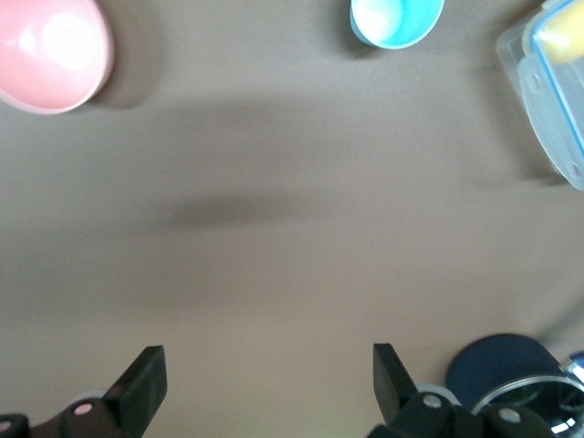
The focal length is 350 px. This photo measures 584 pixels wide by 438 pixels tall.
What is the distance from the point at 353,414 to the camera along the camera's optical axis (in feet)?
1.87

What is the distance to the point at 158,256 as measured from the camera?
1.540ft

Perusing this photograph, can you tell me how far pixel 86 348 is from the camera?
1.731ft

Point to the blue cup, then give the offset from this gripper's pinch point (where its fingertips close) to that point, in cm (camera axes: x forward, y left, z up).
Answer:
(396, 20), offset (19.6, -11.6, 26.5)

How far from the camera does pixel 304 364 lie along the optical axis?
0.53 m

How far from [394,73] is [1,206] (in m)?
0.51

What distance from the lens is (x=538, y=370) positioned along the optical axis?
446 millimetres

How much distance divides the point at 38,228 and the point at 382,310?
47.5 cm

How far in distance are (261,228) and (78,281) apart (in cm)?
27.0

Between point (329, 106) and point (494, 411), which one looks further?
point (329, 106)

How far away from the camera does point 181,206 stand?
0.44 meters

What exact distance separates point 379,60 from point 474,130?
138 millimetres

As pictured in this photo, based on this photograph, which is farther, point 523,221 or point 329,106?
point 523,221

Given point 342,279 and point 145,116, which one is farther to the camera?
point 342,279

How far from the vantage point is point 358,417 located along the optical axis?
0.57 metres

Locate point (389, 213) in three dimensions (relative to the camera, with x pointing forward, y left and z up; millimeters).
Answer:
(444, -119, 8)

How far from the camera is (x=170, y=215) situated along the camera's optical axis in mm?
448

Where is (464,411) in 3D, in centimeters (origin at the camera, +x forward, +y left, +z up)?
(10.6, -5.2, -5.8)

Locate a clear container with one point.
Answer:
[548,81]
